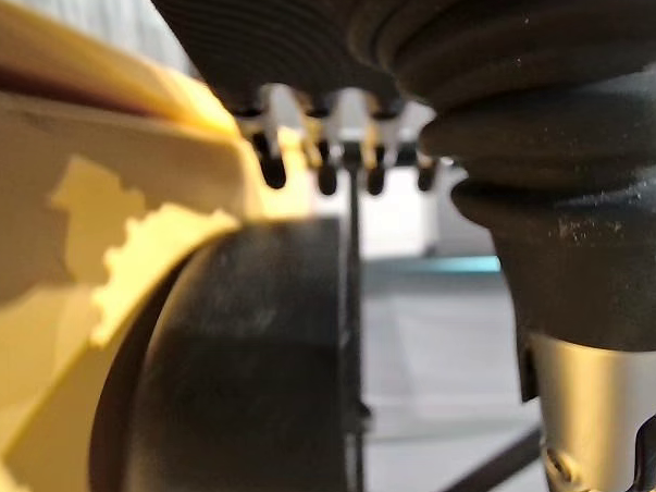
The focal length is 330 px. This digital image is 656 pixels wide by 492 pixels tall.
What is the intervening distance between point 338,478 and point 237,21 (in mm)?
103

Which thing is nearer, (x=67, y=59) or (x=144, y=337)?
(x=67, y=59)

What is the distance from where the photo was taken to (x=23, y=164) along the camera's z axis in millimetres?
68

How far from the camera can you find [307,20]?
0.07 m

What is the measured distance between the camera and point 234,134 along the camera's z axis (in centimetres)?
14.2

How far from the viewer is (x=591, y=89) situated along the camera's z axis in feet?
0.14

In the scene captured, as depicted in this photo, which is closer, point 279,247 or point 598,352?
point 598,352

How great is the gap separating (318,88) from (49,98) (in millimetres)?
62

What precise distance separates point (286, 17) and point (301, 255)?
0.238 ft

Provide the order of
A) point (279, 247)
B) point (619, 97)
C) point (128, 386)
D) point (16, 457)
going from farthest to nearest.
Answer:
point (279, 247)
point (128, 386)
point (16, 457)
point (619, 97)

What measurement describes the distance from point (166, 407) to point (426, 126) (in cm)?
9.2

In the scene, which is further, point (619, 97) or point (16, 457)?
point (16, 457)

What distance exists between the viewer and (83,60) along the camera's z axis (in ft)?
0.25

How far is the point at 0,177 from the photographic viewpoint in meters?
0.06

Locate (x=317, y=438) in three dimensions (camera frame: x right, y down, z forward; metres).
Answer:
(-0.003, 0.047, 0.079)

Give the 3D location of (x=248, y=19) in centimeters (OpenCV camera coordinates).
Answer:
(-1.6, -4.6, 6.9)

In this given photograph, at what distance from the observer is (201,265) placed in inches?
6.30

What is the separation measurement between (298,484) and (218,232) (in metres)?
0.14

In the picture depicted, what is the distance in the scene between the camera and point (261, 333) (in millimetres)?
98

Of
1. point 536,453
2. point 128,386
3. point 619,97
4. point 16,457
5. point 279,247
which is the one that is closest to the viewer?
point 619,97

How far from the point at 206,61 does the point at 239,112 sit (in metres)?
0.03

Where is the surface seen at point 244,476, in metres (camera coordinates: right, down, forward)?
(-0.019, 0.053, 0.075)

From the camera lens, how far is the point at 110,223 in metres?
0.09
